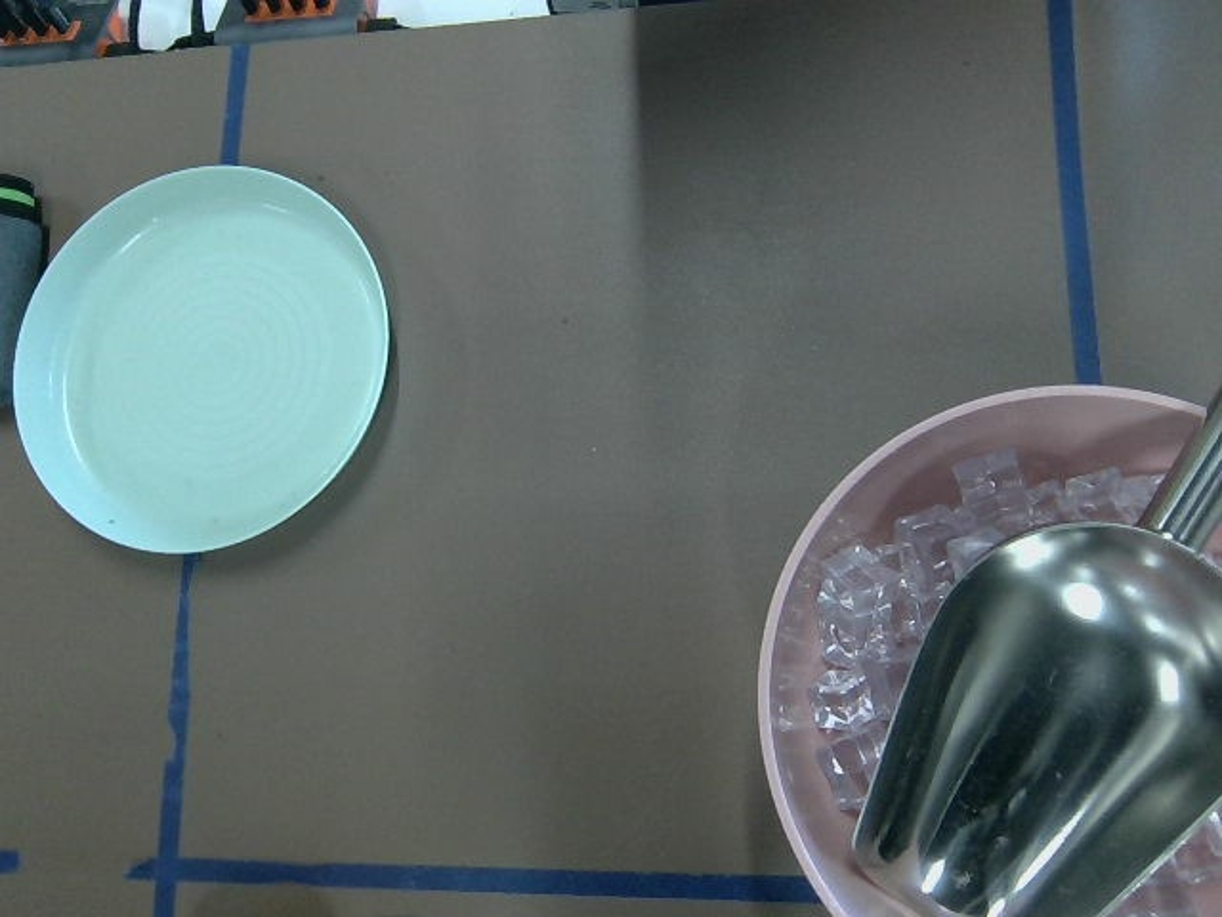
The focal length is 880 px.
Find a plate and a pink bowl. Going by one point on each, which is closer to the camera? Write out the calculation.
Plate: pixel (205, 339), depth ~ 43.1 cm
Pink bowl: pixel (1066, 430), depth ~ 30.8 cm
Compare the depths: 30.8 < 43.1
Closer to the camera: pink bowl
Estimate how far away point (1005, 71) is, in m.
0.404
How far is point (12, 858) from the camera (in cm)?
39.7
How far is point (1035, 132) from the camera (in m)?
0.397
